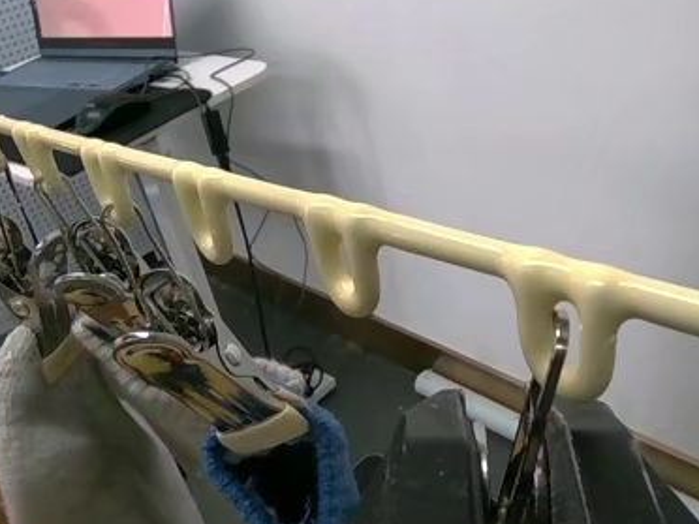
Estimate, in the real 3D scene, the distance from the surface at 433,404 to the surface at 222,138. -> Approximately 99.5 cm.
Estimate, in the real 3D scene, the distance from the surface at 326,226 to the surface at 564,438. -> Approximately 5.5 cm.
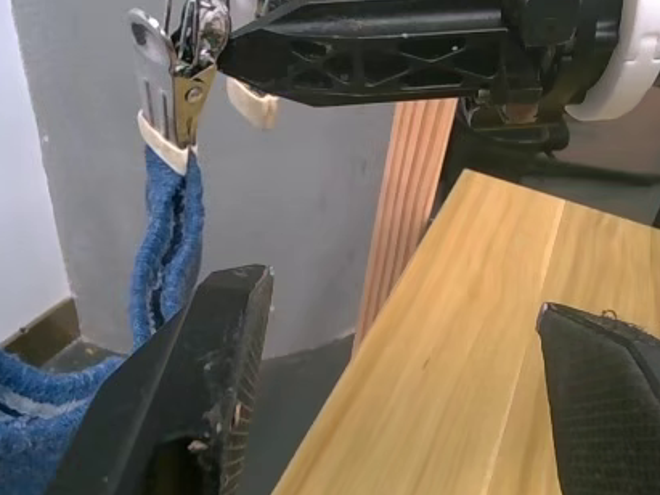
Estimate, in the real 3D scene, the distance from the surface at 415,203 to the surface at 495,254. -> Approximately 8.1 cm.
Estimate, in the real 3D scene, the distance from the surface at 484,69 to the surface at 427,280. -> Approximately 34.9 cm.
